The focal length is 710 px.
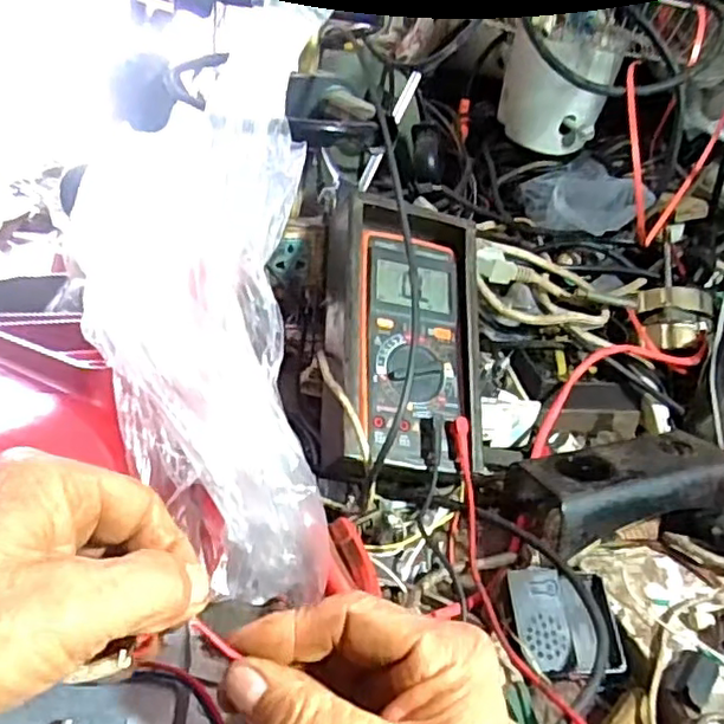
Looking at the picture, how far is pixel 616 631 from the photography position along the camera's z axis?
0.40 metres

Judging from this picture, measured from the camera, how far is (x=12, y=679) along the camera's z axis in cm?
18.0

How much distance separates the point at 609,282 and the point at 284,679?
0.58 m

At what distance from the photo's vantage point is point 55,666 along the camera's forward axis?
188 millimetres

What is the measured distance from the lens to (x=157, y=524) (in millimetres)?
257

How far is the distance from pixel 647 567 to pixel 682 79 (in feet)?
1.32

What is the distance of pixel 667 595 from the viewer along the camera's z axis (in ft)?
1.41

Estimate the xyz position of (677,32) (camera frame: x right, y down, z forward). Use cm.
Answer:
(28.7, -30.0, 64.9)

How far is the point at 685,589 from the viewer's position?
0.44 metres

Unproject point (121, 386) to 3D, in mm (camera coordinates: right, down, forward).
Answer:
(-115, 12, 342)

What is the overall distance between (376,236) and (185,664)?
0.34 m

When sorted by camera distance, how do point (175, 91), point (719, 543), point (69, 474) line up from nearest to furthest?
point (69, 474)
point (719, 543)
point (175, 91)

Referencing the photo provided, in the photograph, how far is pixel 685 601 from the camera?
42.2cm

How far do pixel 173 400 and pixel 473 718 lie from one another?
0.674 ft

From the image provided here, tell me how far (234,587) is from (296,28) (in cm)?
31.3

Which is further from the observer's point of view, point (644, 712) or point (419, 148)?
point (419, 148)

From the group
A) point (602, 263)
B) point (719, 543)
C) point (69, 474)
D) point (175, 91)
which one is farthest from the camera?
point (602, 263)

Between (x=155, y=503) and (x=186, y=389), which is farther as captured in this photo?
(x=186, y=389)

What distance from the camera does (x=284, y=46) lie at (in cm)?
41.4

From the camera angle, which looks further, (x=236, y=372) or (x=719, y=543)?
(x=719, y=543)

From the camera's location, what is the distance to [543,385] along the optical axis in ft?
1.95

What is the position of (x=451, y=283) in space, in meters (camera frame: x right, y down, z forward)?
(0.068, -0.060, 0.546)

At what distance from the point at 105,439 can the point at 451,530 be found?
0.24 metres
